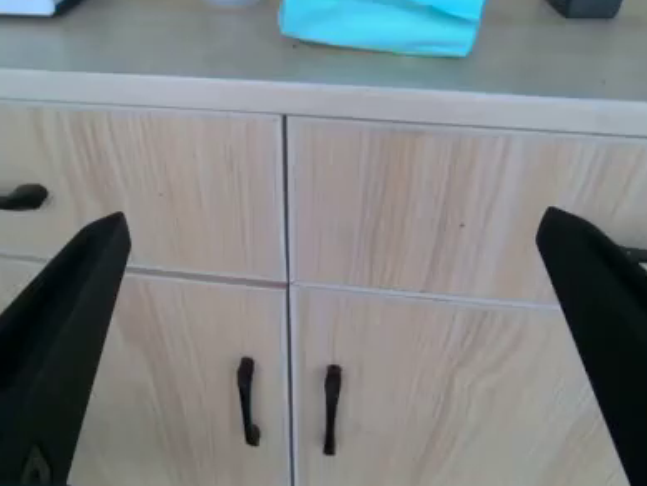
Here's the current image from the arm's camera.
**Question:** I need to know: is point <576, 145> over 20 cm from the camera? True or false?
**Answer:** True

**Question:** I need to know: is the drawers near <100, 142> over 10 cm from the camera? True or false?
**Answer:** True

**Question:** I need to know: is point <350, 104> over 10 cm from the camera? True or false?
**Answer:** True

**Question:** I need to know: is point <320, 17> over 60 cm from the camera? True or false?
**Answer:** False

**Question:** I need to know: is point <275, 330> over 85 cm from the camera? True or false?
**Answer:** False

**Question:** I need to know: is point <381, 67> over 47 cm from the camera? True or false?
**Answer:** False

